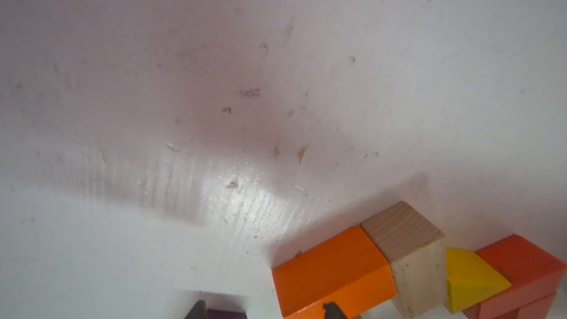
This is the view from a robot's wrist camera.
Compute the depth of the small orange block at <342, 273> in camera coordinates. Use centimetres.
12 centimetres
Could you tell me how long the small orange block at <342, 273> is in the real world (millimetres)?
59 millimetres
